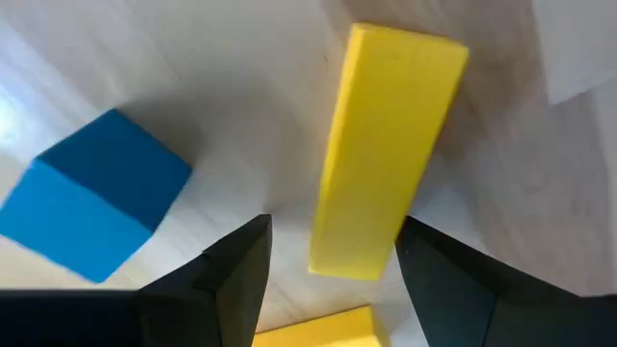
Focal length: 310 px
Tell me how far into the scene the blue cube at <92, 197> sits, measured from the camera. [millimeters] 71mm
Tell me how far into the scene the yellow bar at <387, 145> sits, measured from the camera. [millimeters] 78mm
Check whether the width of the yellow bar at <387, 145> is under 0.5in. nope
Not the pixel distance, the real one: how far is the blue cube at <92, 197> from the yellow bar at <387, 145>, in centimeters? 7cm
